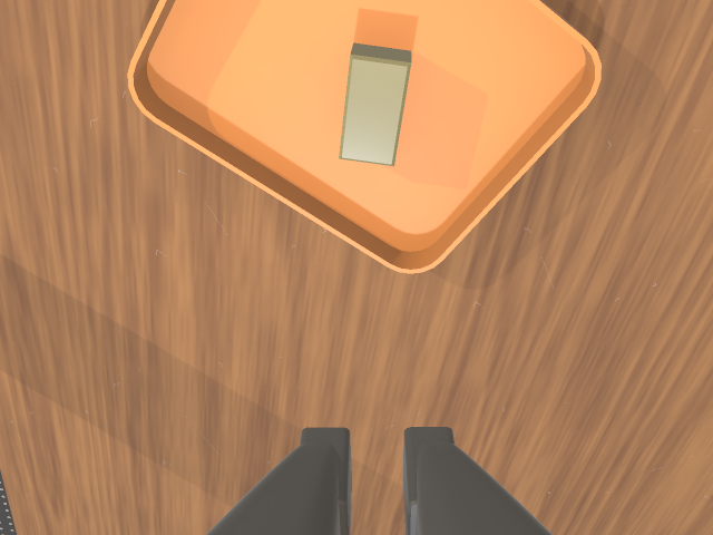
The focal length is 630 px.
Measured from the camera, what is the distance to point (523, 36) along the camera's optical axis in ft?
0.88

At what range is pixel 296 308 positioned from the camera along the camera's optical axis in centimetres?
36.2

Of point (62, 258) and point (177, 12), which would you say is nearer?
point (177, 12)

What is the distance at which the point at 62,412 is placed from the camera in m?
0.42

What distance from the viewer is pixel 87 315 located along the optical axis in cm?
37.6

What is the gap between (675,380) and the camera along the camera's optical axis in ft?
1.22

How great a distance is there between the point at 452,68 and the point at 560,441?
25.5 cm

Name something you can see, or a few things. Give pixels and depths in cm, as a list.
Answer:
- block (374,104): 26.8 cm
- tray (292,100): 29.2 cm

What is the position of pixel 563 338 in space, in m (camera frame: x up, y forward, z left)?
(-0.041, 0.361, -0.118)

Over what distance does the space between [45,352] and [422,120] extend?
276 mm

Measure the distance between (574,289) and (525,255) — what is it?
36 mm

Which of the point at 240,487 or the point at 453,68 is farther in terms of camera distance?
the point at 240,487

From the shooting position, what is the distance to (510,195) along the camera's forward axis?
31.4 cm

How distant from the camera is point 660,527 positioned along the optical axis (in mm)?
449

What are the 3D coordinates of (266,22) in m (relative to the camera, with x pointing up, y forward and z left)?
(0.106, 0.273, 0.039)

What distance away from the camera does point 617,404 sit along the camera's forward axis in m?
0.39

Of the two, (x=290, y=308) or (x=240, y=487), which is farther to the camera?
(x=240, y=487)

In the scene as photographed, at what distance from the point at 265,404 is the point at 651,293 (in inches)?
9.43
